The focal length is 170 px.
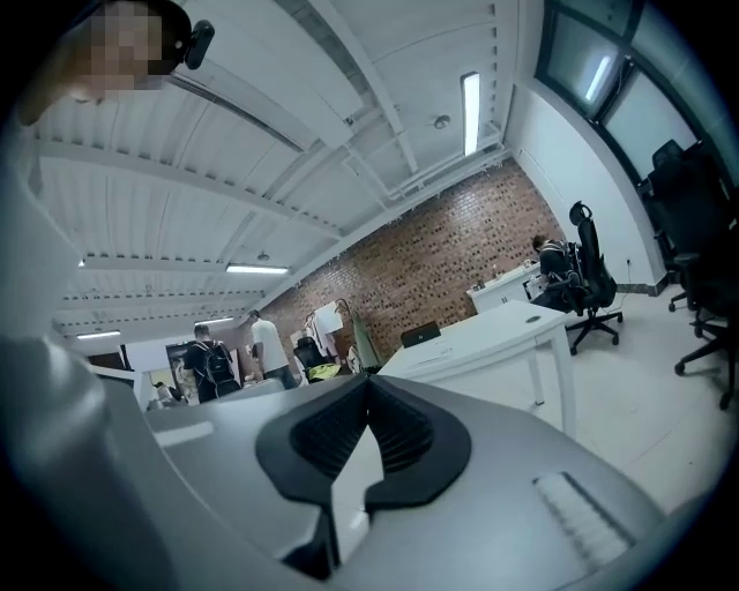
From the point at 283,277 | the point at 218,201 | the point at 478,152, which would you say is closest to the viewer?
the point at 218,201

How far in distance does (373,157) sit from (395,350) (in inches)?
118.18

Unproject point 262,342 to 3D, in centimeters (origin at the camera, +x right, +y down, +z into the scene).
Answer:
(-161.7, 78.4, 233.0)

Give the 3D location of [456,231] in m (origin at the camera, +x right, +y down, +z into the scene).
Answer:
(1.332, -0.907, 2.442)

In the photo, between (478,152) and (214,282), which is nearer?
(478,152)

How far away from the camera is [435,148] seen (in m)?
2.041

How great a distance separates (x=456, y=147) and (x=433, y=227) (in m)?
1.377

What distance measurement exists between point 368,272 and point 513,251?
2.363 meters

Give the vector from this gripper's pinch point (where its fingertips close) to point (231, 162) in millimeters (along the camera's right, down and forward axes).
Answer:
(-1370, -1331, 1113)

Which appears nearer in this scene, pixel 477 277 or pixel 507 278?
pixel 507 278

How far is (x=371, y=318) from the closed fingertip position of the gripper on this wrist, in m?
3.079

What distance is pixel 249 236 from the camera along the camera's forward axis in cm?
239.4

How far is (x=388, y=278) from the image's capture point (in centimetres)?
296.8

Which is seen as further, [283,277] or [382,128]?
[283,277]

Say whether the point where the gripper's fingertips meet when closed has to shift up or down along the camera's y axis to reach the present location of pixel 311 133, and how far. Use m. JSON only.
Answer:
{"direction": "up", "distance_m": 1.401}

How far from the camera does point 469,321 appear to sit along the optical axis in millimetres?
979

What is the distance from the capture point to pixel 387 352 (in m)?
3.029

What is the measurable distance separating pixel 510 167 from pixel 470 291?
7.098ft

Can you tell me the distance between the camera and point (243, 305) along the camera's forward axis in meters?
4.652

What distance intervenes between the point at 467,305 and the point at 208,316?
21.294 ft

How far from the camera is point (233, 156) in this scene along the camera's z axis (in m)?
1.179

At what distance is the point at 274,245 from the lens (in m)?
2.932

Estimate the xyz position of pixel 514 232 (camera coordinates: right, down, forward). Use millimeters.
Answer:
(2121, -850, 2059)

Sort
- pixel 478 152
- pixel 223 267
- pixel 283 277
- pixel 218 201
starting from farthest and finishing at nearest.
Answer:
pixel 283 277, pixel 223 267, pixel 478 152, pixel 218 201

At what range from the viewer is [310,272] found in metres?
3.759

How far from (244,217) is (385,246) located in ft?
7.344

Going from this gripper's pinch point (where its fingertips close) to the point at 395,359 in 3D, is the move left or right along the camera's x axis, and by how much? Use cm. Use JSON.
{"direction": "right", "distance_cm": 14.5}
